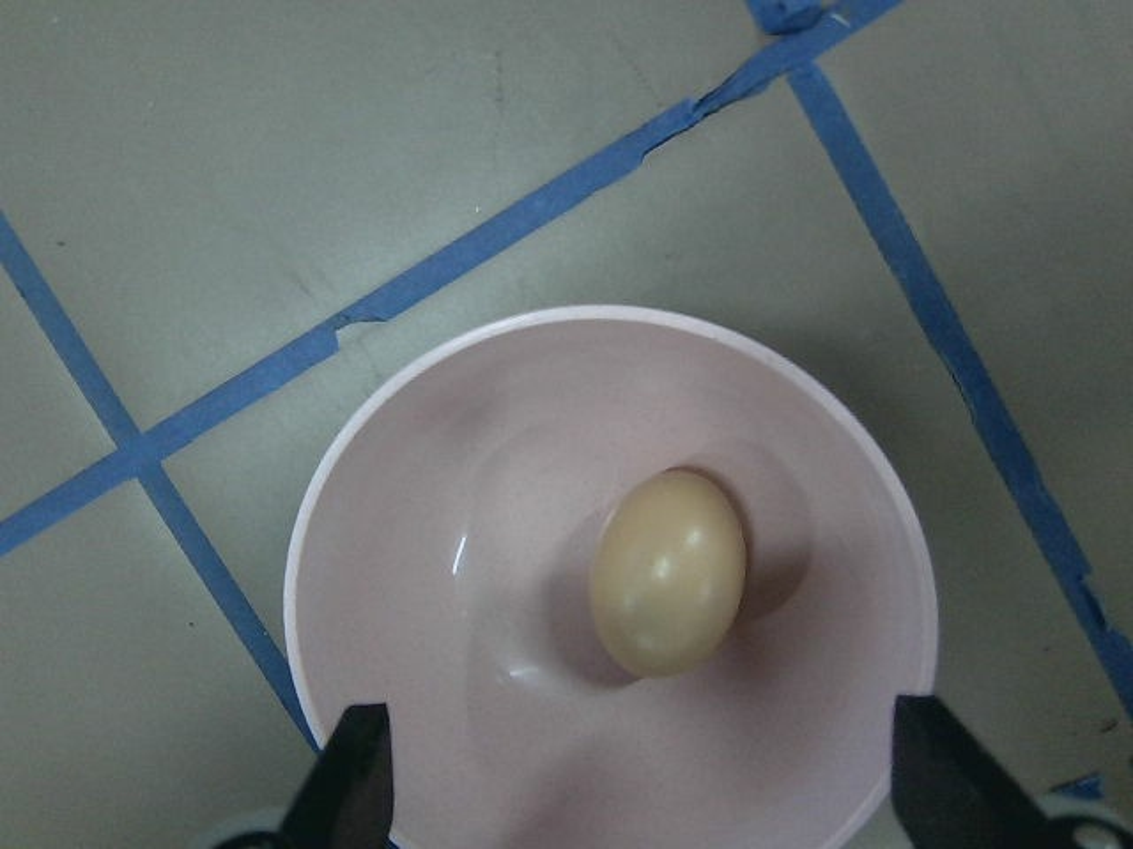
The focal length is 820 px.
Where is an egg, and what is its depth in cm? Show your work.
Pixel: (670, 565)
Edge pixels: (635, 675), (702, 477)
Size in the image = sqrt((702 - 635)^2 + (675 - 477)^2) = 209 px
Physical size ≈ 5.7 cm
Distance from the camera = focal length * physical size / size in the image = 820 * 5.7 / 209 = 22.4 cm
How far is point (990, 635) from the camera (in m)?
0.249
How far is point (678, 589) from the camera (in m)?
0.217
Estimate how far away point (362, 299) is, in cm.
25.1
